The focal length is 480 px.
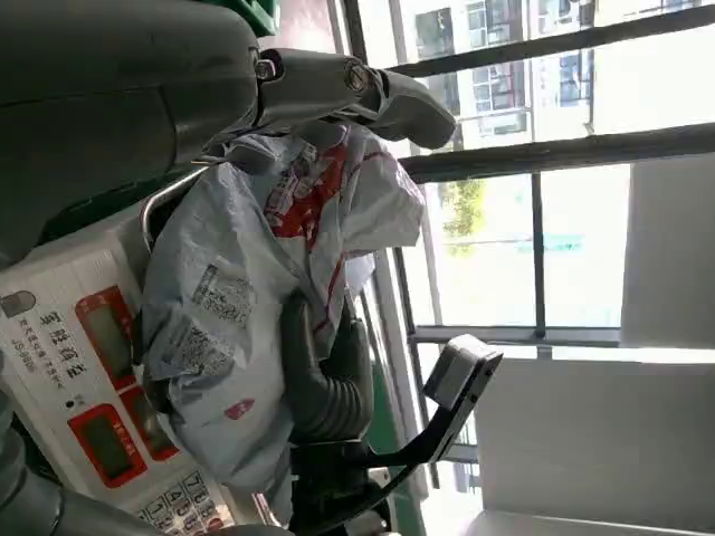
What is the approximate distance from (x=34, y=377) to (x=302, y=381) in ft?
0.61

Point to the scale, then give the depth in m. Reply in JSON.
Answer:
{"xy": [76, 357], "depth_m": 0.336}

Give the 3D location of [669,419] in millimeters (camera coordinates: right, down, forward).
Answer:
(1479, 720, 2314)

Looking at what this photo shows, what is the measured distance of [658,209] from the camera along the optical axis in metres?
1.89

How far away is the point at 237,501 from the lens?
46.0cm

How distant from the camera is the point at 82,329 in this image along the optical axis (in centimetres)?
33.6

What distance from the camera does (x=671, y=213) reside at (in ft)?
6.19

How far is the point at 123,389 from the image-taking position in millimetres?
361

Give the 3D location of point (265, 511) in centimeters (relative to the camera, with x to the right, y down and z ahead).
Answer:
(-9.5, 25.2, 48.6)

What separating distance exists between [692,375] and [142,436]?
252.1cm

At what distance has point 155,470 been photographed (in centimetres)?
39.1

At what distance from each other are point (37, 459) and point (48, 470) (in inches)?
0.52

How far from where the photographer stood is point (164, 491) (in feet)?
1.31

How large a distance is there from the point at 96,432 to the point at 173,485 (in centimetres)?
9.0

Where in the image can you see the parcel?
[234, 303]

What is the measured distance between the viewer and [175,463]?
1.320 ft
